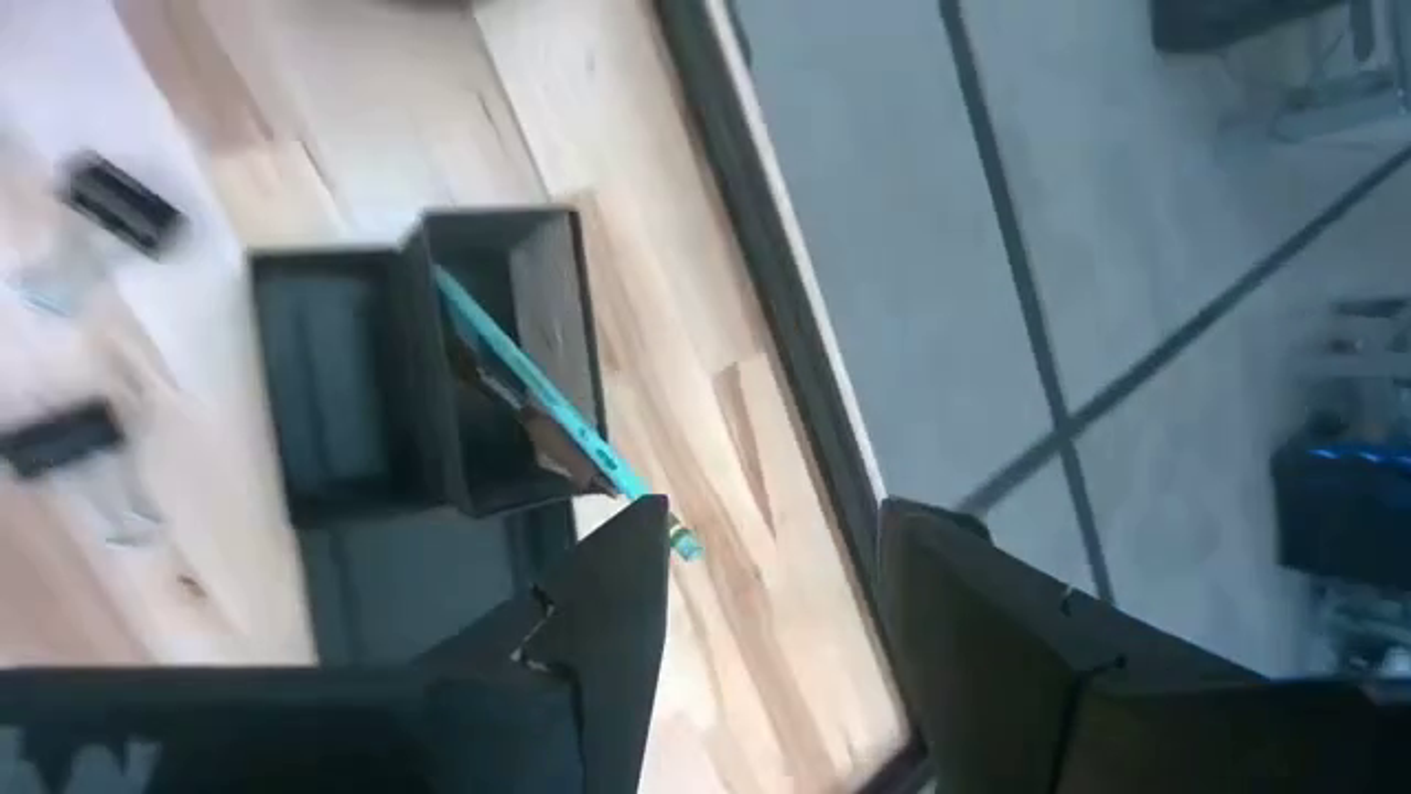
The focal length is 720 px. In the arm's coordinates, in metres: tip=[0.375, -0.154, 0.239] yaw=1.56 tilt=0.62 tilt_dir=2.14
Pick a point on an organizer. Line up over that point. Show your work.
Organizer: at (419, 351)
Where the gripper would land: (460, 425)
Error right in the image ≈ -0.018 m
Error up in the image ≈ 0.031 m
Image right, in the arm's axes = (cos(yaw), sin(yaw)) = (cos(1.56), sin(1.56)) = (0.011, 1.000)
Image up, in the arm's axes = (-sin(yaw), cos(yaw)) = (-1.000, 0.011)
Move = error right × image right + error up × image up = -0.018 × (0.011, 1.000) + 0.031 × (-1.000, 0.011) = (-0.031, -0.018) m
New position = tip + move = (0.375, -0.154) + (-0.031, -0.018) = (0.344, -0.172) m
Length of the move = √((-0.031)² + (-0.018)²) = 0.036 m
Lined up before moving (within 0.02 m)? 0.036 ≥ 0.02, so no
